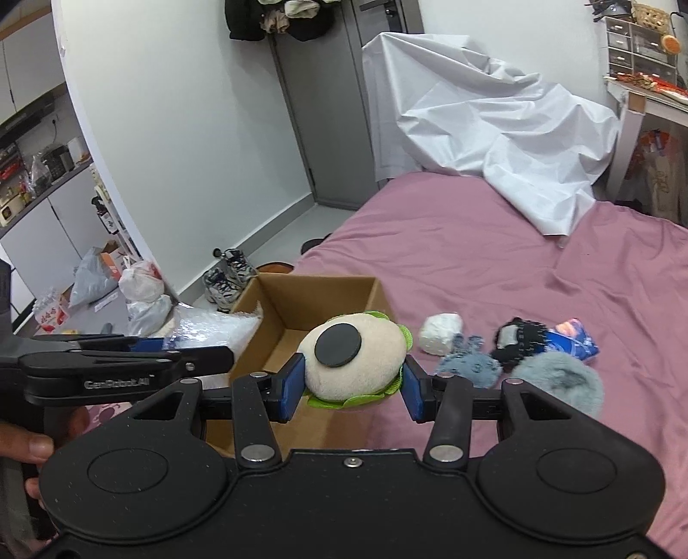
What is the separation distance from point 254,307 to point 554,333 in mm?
333

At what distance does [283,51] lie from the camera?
122.6 centimetres

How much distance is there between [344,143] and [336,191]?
0.304m

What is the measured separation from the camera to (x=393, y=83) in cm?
64.2

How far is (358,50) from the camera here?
104.6cm

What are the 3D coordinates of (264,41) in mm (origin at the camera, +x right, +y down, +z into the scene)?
(-426, -1165, 1184)

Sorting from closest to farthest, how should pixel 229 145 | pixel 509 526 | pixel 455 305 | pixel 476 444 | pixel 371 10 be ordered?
pixel 509 526 < pixel 476 444 < pixel 455 305 < pixel 371 10 < pixel 229 145

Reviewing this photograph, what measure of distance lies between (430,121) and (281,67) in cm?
109.3

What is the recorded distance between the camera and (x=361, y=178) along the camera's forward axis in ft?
4.913

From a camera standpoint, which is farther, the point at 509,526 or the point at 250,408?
the point at 250,408

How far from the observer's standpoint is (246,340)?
22.1 cm

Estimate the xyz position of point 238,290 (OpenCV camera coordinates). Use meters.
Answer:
(-0.443, 0.030, 1.192)

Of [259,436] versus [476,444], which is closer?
[259,436]

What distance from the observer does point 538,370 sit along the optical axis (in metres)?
0.220

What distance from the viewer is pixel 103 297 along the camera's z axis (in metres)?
1.541

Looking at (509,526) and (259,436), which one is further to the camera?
(259,436)

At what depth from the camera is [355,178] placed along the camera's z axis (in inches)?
59.96

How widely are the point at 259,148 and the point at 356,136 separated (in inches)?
18.49

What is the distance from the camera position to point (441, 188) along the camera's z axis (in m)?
0.608

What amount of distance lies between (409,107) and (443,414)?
74.5cm

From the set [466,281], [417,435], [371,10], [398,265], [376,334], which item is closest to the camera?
[376,334]

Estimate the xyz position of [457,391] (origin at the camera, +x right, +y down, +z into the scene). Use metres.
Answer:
(0.031, 0.032, 0.087)

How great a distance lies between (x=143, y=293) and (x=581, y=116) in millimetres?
1590
